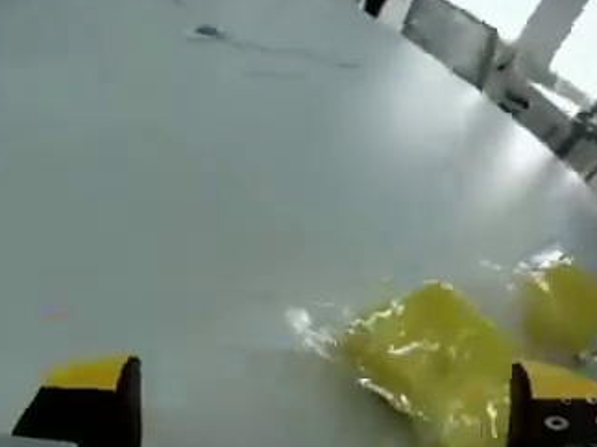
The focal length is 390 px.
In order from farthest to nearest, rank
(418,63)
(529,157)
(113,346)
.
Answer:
(418,63), (529,157), (113,346)

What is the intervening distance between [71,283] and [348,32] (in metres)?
0.658

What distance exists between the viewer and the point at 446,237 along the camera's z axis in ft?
0.981

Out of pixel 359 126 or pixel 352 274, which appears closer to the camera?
pixel 352 274

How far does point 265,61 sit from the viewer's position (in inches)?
15.80

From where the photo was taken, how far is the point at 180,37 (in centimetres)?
36.4

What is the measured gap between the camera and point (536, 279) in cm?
24.7

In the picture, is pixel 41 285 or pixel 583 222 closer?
pixel 41 285

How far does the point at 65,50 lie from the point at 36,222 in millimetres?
191

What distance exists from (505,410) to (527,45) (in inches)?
162.82

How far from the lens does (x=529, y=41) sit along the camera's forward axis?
3.106 meters

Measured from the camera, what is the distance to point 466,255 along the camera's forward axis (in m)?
0.290

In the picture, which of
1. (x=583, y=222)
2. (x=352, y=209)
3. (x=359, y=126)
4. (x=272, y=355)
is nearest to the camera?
(x=272, y=355)

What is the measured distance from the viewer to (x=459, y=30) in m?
1.250

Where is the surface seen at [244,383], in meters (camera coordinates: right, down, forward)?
(-0.024, 0.070, 0.161)

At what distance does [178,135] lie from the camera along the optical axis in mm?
258

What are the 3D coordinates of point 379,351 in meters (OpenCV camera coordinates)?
(0.034, 0.056, 0.159)

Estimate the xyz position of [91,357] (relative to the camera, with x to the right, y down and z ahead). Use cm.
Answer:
(-8.6, 5.8, 14.0)

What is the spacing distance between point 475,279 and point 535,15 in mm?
4073

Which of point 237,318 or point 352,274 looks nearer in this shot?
point 237,318

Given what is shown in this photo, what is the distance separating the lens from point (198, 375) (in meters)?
0.155

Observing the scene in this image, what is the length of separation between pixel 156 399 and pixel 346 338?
8.6 cm

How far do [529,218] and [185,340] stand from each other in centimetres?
39.0
